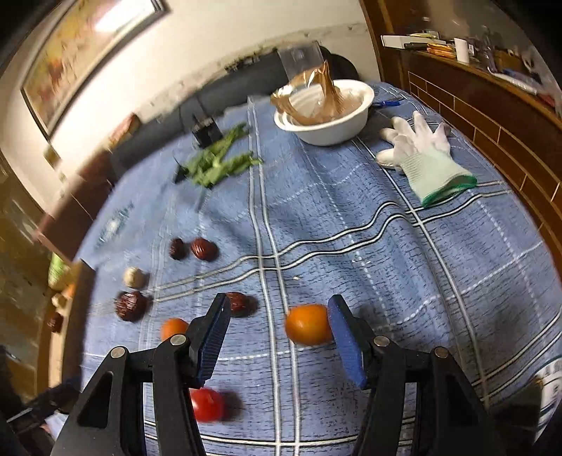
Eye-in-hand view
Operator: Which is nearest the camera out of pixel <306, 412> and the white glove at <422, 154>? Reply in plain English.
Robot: Should be pixel <306, 412>.
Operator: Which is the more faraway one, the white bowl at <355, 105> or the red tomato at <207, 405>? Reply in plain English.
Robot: The white bowl is more distant.
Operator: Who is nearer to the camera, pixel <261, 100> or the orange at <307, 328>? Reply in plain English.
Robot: The orange at <307, 328> is nearer the lens.
